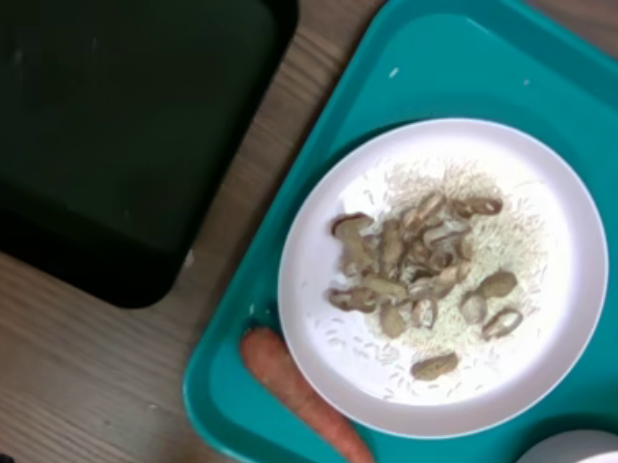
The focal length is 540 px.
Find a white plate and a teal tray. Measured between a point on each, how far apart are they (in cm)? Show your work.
White plate: at (352, 362), depth ≈ 32.6 cm
Teal tray: at (459, 58), depth ≈ 28.8 cm
Gap in the image plane ≈ 17.7 cm
Depth gap = 32.6 - 28.8 = 3.8 cm
Total distance = √(gap in the image plane² + depth gap²) = √(17.7² + 3.8²) = 18.1 cm
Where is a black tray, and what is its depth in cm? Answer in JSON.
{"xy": [41, 117], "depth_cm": 29.5}
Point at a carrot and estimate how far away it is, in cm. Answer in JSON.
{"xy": [265, 352], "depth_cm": 30.3}
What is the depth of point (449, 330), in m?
0.315
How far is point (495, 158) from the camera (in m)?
0.292
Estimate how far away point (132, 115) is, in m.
0.294
